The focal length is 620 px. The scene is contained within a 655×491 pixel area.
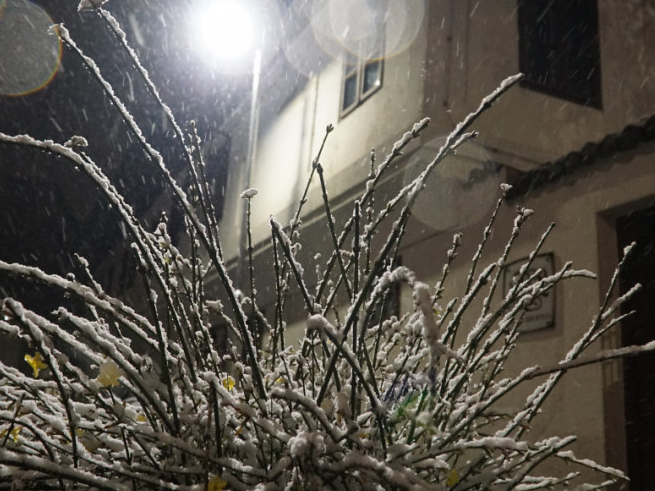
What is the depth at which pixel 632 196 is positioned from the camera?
3.80 meters

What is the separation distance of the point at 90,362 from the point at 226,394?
497 millimetres

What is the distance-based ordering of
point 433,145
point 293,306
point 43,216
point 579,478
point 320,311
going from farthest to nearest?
1. point 43,216
2. point 293,306
3. point 433,145
4. point 579,478
5. point 320,311

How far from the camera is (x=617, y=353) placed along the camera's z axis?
0.82 m

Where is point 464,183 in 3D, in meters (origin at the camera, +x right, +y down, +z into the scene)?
(1.18, -0.54, 5.40)

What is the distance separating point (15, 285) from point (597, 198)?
72.0ft

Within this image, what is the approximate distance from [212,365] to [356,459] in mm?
367

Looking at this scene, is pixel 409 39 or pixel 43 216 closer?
pixel 409 39

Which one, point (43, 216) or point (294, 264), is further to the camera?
point (43, 216)

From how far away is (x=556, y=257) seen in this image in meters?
4.21

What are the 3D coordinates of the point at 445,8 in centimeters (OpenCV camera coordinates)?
(111, -223, 587)

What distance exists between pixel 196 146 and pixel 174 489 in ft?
1.89

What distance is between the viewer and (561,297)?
4.13m

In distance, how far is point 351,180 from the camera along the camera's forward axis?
658 cm

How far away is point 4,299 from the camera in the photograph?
26.9 inches

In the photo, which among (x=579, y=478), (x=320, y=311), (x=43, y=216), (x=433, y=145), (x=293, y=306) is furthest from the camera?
(x=43, y=216)

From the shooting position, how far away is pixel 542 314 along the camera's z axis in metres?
4.18

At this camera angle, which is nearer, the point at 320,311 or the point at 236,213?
the point at 320,311

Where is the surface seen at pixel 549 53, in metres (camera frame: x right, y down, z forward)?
(2.15, -1.86, 6.06)

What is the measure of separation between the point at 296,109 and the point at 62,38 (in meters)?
8.00

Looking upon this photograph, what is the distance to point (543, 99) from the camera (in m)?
5.89

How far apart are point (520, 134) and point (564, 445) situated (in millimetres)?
5210

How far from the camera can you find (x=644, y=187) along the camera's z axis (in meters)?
3.74
